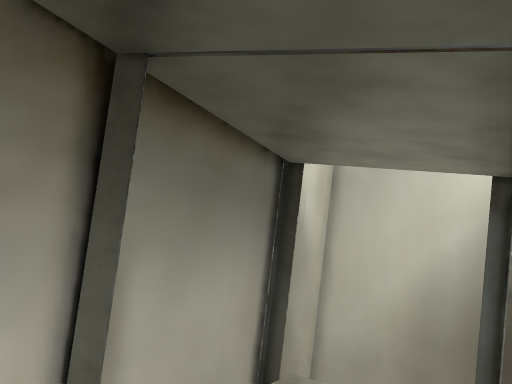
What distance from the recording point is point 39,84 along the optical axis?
1.357 feet

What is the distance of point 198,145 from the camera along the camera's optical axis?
2.267 feet

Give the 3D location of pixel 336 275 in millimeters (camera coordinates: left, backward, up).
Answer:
(-255, -1514, -265)

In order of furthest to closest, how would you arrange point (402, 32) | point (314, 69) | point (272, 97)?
1. point (272, 97)
2. point (314, 69)
3. point (402, 32)

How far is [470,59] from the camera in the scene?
0.390 meters

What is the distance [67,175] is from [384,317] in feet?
3.979

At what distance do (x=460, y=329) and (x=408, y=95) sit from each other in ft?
3.582

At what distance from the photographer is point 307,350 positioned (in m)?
1.444

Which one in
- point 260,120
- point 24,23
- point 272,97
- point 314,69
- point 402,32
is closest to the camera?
point 402,32

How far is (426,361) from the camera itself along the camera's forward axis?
4.573 ft

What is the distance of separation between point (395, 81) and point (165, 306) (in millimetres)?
409

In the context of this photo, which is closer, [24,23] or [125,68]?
[24,23]

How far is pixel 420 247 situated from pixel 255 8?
1234 millimetres

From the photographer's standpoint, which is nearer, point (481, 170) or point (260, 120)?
point (260, 120)

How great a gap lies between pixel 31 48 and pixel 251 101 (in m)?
0.269

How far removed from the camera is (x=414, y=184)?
146.5cm

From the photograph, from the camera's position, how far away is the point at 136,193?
56.0 centimetres

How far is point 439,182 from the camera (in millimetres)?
1440

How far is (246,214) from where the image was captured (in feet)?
2.912

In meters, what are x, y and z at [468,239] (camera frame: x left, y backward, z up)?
(-0.621, -1.394, -0.139)

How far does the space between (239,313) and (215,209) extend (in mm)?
245

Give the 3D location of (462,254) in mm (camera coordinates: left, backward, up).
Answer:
(-604, -1395, -183)

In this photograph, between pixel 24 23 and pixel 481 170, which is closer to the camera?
pixel 24 23
